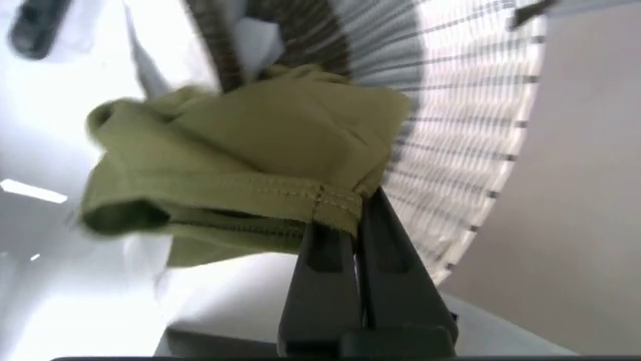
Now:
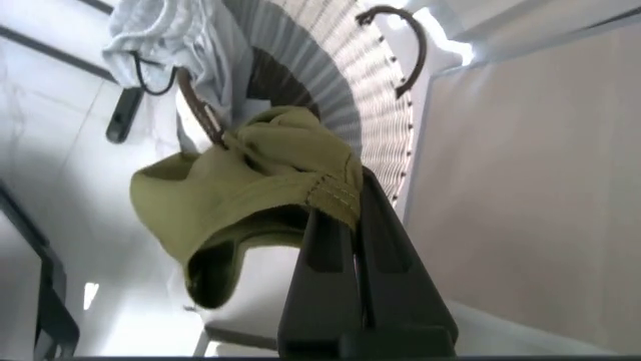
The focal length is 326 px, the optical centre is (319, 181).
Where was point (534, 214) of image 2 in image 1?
[597, 215]
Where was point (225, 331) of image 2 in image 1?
[193, 334]
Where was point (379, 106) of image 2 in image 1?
[469, 43]
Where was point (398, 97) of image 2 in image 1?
[513, 28]
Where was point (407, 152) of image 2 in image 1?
[517, 123]
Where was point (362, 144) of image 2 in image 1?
[422, 103]
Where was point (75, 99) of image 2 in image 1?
out of view
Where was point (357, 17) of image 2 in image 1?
out of view
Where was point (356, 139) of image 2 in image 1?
[410, 94]
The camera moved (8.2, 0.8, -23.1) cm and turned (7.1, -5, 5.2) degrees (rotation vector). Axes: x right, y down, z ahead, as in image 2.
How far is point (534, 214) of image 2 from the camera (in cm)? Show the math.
In image 1: (597, 215)
Lens distortion: small
Without the rotation = (597, 215) rotated by (-7.1, 5, -5.2) degrees = (660, 232)
Parallax in x = 660 - 534 = 126 px
Pixels from centre = 660 - 319 = 341 px
Depth = (focal length * move right - pixels from centre * move ahead) / parallax = (326 * 8.2 - 341 * (-23.1)) / 126 = (2673.2 - (-7877.1)) / 126 = 10550.3 / 126 = 83.7 cm
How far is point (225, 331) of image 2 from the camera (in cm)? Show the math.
In image 1: (193, 334)
Lens distortion: small
Without the rotation = (193, 334) rotated by (-7.1, 5, -5.2) degrees = (234, 392)
Parallax in y = 392 - 331 = 61 px
Pixels from centre = 392 - 181 = 211 px
Depth = (focal length * move down - pixels from centre * move ahead) / parallax = (326 * 0.8 - 211 * (-23.1)) / 61 = (260.8 - (-4874.1)) / 61 = 5134.9 / 61 = 84.2 cm
